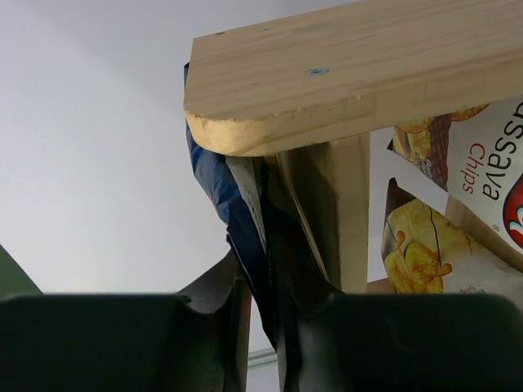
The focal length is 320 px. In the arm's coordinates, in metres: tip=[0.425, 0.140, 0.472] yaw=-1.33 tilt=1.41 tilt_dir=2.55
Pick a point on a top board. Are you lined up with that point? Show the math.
Top board: at (351, 56)
Where the gripper would land, going straight down: (330, 225)
Gap right in the image ≈ -0.074 m, ignoring height (the point only appears right of the landing spot because of the viewpoint)
Gap up in the image ≈ 0.001 m
Image right, in the arm's axes = (cos(yaw), sin(yaw)) = (cos(-1.33), sin(-1.33)) = (0.238, -0.971)
Image up, in the arm's axes = (-sin(yaw), cos(yaw)) = (0.971, 0.238)
Move = gap right × image right + gap up × image up = -0.074 × (0.238, -0.971) + 0.001 × (0.971, 0.238) = (-0.017, 0.072) m
New position = tip + move = (0.425, 0.140) + (-0.017, 0.072) = (0.408, 0.212) m
Length of the move = √((-0.017)² + 0.072²) = 0.074 m
Lined up (within 0.02 m)? 0.074 ≥ 0.02, so no
